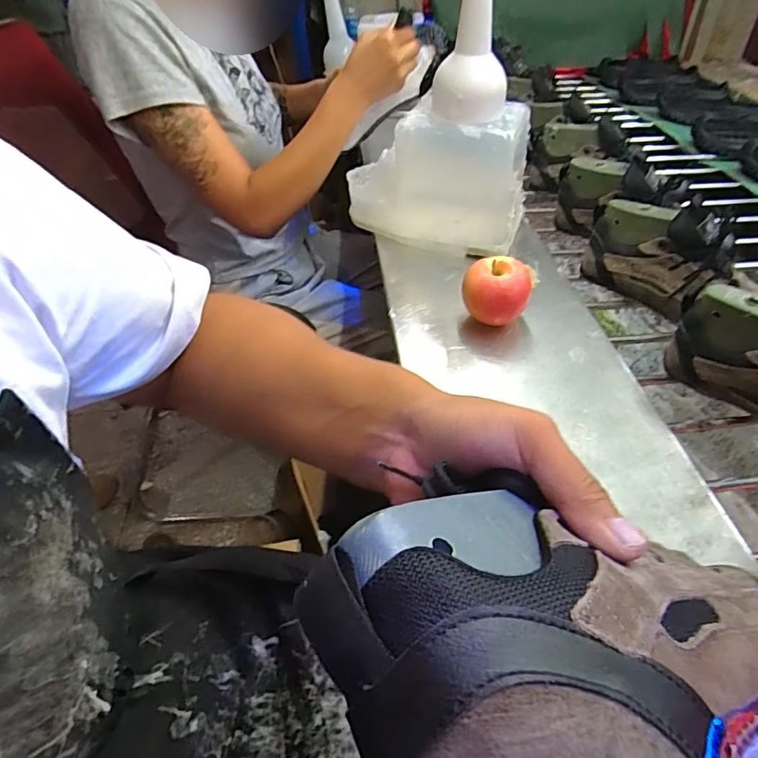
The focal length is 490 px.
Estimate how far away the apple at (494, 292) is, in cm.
55.0
